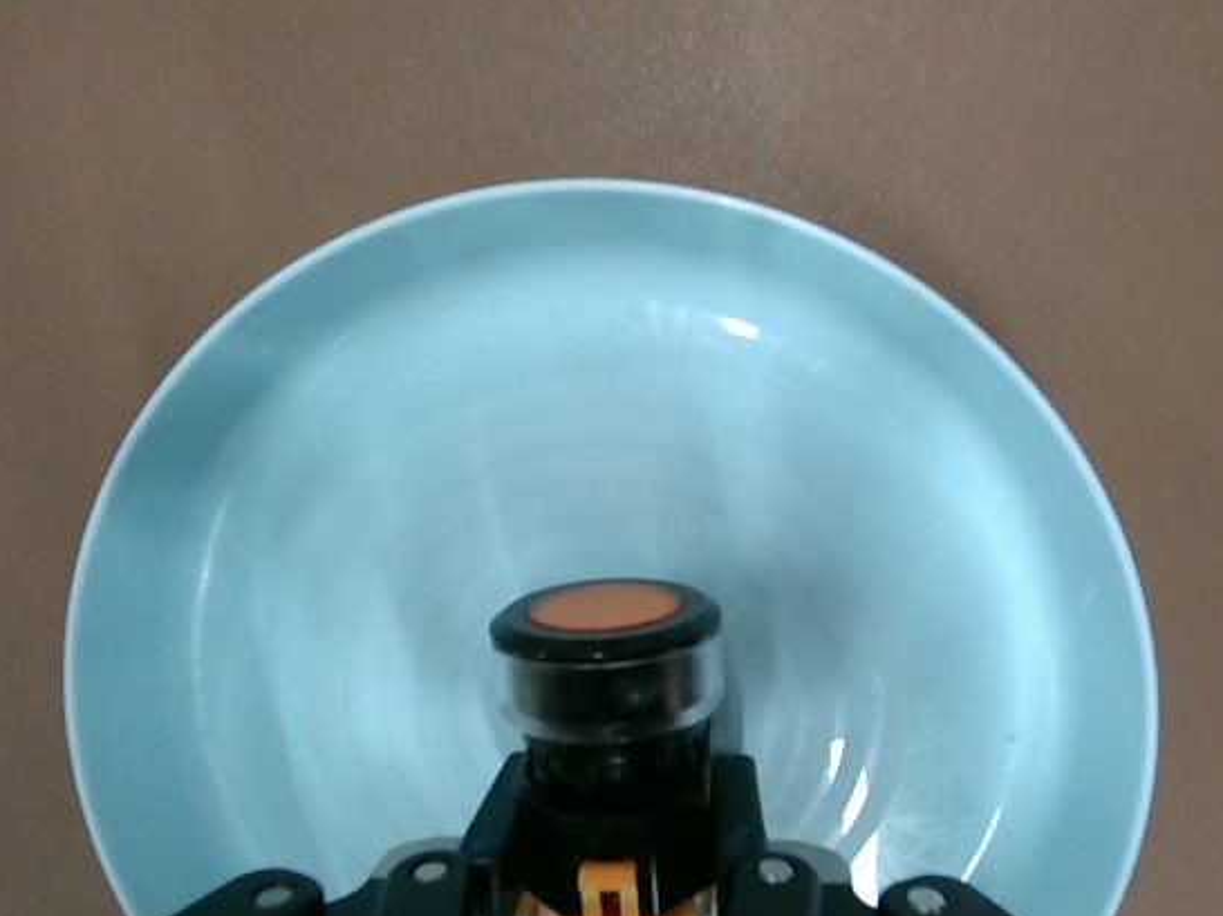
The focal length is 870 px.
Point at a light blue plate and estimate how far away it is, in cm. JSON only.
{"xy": [511, 390], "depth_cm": 15.2}
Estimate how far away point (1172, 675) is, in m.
0.162
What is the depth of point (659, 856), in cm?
12.7
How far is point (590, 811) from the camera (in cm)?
12.7
